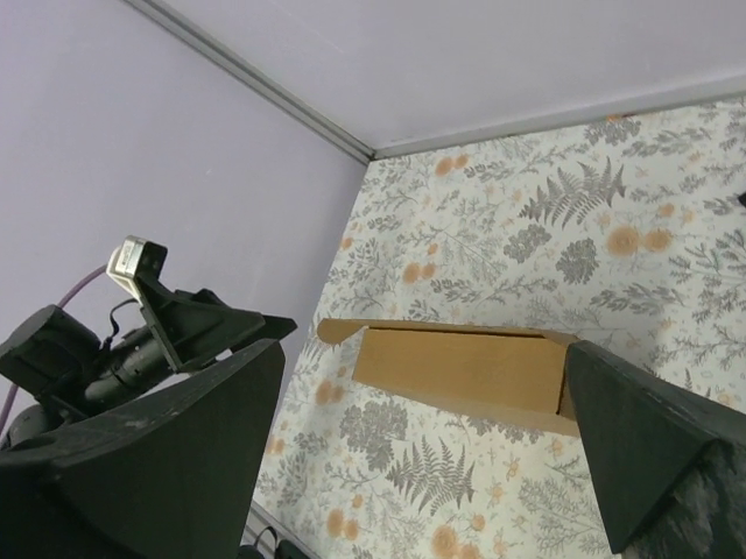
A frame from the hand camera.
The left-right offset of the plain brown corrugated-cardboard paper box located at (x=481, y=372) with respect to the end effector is 4.9 centimeters to the right.
